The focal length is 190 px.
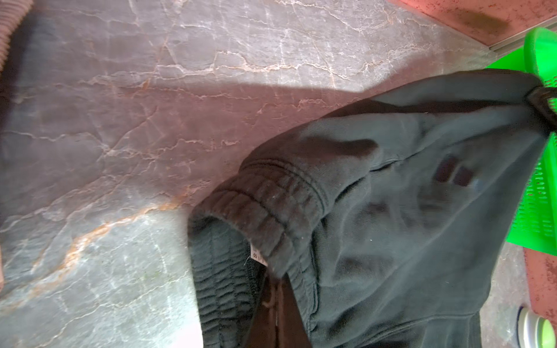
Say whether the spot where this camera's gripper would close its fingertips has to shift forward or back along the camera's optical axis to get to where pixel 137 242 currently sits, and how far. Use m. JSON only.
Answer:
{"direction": "forward", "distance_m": 0.049}

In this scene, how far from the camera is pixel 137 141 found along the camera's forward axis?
0.485 feet

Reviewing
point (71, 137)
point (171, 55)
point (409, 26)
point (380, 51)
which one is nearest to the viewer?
point (71, 137)

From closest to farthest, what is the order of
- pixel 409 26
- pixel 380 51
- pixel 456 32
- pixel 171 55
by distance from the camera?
pixel 171 55
pixel 380 51
pixel 409 26
pixel 456 32

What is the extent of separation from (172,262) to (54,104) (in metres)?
0.13

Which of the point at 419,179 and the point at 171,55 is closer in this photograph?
the point at 171,55

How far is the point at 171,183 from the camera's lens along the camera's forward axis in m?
0.15

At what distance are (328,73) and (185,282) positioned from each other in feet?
0.82

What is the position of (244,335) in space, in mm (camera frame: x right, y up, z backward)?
(-24, -114, -147)

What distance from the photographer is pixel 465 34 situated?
1.371 ft

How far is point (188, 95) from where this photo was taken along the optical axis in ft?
0.55

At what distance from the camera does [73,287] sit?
4.98 inches

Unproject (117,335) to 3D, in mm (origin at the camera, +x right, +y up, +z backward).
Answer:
(-109, -104, -134)

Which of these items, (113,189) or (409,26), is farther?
(409,26)

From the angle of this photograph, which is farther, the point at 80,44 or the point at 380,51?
the point at 380,51

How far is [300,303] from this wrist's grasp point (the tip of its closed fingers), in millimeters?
27

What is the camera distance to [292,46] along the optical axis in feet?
0.71

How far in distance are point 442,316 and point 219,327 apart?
0.28m

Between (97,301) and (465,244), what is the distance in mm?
384

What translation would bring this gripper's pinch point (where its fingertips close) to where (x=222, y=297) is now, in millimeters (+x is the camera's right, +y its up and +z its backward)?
(-40, -37, -54)

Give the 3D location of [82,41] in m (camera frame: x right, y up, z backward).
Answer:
(-0.137, 0.087, -0.138)

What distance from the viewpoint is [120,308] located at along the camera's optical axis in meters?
0.14

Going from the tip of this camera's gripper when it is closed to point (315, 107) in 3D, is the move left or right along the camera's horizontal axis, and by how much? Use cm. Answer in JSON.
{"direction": "right", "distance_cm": 4.6}

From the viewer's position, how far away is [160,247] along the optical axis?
149mm

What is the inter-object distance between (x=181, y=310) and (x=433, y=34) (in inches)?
21.19

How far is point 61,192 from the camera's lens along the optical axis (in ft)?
0.42
